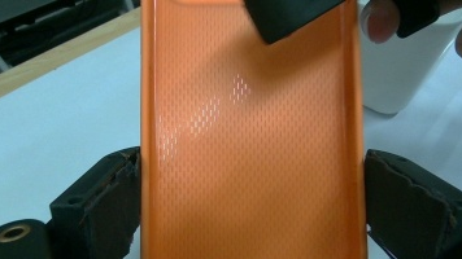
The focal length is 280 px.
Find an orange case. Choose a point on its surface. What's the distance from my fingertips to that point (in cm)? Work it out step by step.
Where the fingertips would meet: pixel (249, 174), depth ≈ 11.4 cm
Orange case: pixel (253, 210), depth ≈ 9.1 cm
Forward = object depth − fingertip depth = 9.1 − 11.4 = -2.3 cm
Right of the fingertips ≈ -0.1 cm
Down from the fingertips ≈ 1.0 cm
Straight-line distance = √(forward² + right² + down²) = √((-2.3)² + (-0.1)² + 1.0²) = 2.5 cm
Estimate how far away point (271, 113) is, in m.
0.09
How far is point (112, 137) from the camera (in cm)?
27.8
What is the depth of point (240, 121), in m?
0.09
